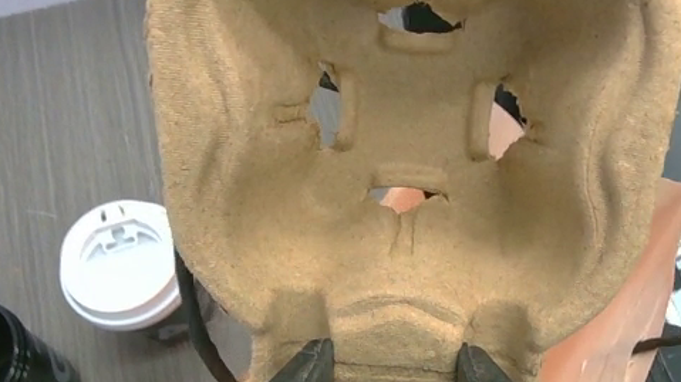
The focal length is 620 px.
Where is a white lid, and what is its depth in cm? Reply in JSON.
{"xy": [115, 252], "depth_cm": 40.0}
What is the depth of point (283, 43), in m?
0.142
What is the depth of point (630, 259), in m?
0.131
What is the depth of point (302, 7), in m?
0.142
